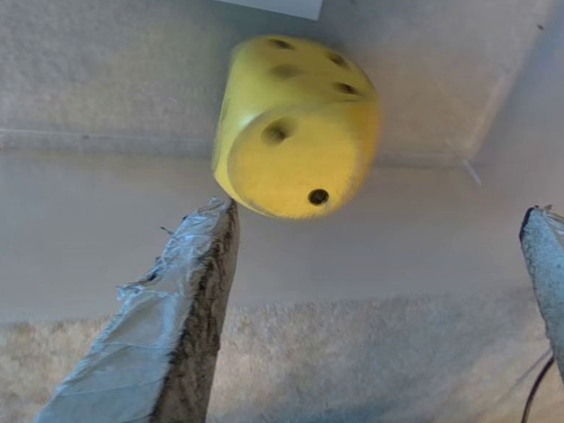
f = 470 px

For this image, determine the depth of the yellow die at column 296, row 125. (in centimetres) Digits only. 14.3
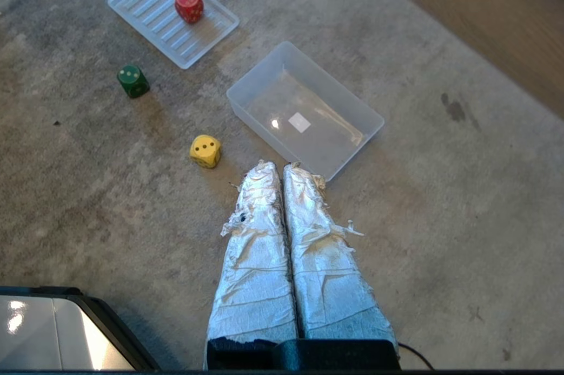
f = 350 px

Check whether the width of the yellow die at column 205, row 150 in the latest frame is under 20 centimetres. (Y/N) Y
